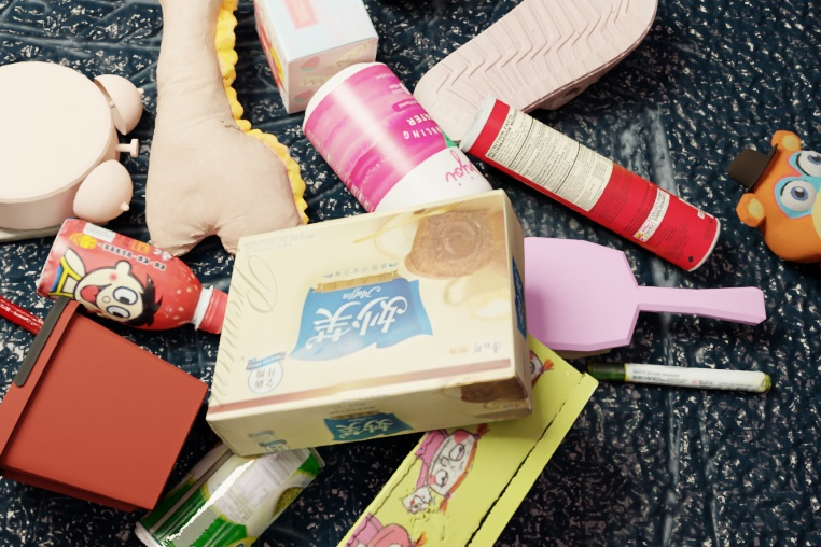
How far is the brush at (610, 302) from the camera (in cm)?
78.6
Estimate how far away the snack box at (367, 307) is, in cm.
67.5
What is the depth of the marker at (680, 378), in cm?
78.1
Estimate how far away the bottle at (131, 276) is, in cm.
74.1
